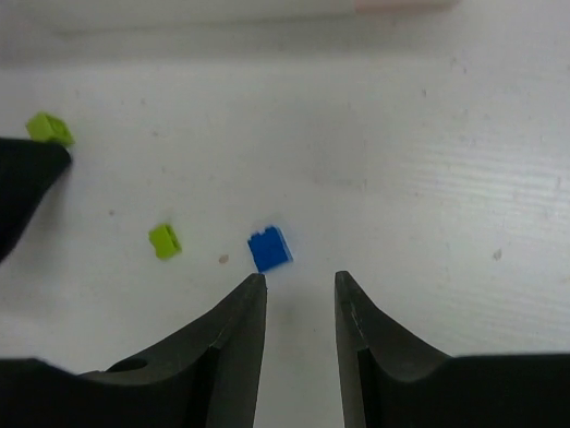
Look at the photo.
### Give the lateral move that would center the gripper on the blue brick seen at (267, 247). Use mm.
For the blue brick seen at (267, 247): 17 mm left.

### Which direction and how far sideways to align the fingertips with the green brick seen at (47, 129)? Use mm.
For the green brick seen at (47, 129): 139 mm left.

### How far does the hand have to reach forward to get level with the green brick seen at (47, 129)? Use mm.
Approx. 107 mm.

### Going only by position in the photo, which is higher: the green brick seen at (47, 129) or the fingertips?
In the photo, the green brick seen at (47, 129) appears higher than the fingertips.

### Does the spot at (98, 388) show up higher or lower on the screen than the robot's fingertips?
The spot at (98, 388) is lower in the picture.

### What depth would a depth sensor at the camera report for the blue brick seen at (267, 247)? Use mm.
The blue brick seen at (267, 247) sits about 206 mm away.

